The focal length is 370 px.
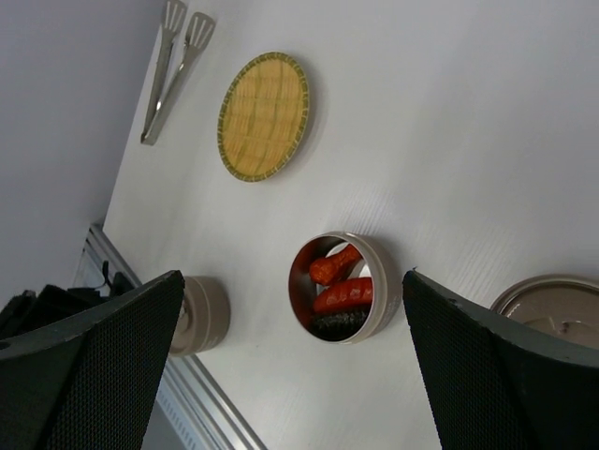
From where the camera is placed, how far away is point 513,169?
31.9cm

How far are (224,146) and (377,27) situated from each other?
0.268m

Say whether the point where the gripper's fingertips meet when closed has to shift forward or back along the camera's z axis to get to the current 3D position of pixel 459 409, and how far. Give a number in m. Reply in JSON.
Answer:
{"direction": "back", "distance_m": 0.050}

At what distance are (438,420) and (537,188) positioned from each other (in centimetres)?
26.5

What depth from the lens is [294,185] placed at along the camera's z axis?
48.3 cm

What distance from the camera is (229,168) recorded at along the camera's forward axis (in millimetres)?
537

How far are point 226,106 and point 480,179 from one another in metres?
0.383

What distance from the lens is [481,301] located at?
0.329 metres

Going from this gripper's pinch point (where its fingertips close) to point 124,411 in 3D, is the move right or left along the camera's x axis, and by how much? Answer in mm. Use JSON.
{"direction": "left", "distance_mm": 44}

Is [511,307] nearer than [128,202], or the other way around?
[511,307]

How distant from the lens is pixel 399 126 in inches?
15.44

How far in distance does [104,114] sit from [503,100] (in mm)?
808

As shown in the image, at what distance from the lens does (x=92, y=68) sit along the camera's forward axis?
0.766 m

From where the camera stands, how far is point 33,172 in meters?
0.778

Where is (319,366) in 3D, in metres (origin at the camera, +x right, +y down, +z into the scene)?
(0.024, 0.165, 0.439)

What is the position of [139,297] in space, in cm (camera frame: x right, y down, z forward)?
(-4.8, 2.1, 11.0)

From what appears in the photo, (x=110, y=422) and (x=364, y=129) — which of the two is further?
(x=364, y=129)

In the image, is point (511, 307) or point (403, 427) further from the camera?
point (403, 427)

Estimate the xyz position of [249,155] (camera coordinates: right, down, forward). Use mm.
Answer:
(-72, -105, 527)

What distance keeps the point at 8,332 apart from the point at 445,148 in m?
0.456

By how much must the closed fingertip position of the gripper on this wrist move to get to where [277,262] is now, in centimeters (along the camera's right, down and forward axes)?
(-2.6, 2.5, 34.5)

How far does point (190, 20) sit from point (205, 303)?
0.470 metres

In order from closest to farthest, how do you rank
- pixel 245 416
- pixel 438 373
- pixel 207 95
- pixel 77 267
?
pixel 438 373
pixel 245 416
pixel 207 95
pixel 77 267

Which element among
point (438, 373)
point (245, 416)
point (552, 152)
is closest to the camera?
point (438, 373)

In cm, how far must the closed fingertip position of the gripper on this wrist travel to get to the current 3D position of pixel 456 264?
24.9

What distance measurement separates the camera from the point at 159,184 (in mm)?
710

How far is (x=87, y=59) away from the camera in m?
0.752
